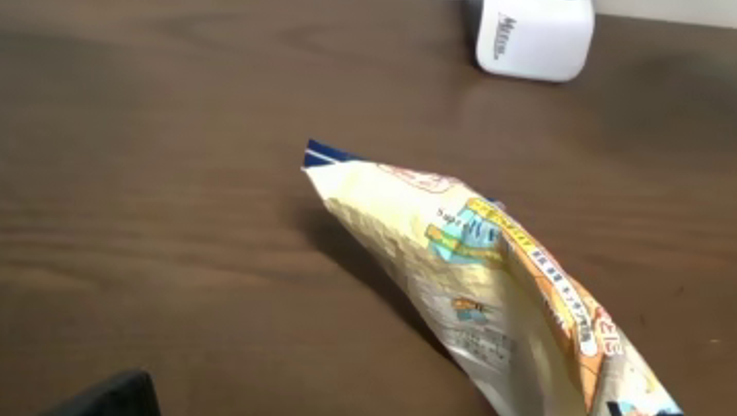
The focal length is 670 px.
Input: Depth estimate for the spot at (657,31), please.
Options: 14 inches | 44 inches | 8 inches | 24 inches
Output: 24 inches
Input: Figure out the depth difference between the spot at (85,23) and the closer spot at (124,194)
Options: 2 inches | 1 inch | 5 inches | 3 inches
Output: 5 inches
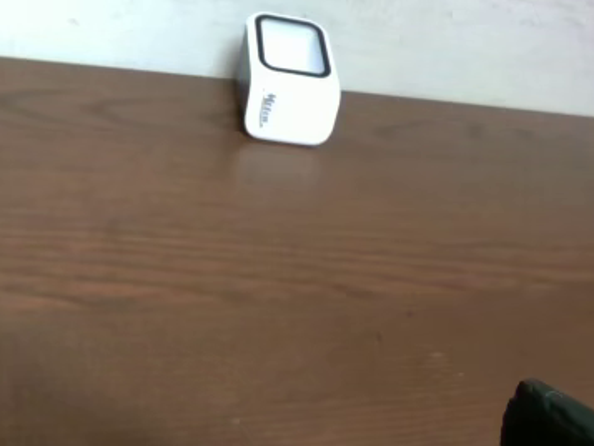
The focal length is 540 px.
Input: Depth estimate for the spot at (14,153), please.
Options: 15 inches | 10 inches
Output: 15 inches
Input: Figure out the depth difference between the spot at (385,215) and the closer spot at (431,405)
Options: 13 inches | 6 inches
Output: 6 inches
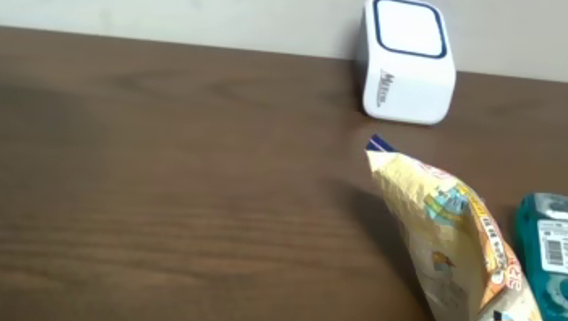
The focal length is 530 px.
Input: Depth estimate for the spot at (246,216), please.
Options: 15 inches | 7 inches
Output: 15 inches
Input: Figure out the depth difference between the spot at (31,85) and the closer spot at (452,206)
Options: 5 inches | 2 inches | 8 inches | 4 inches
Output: 8 inches
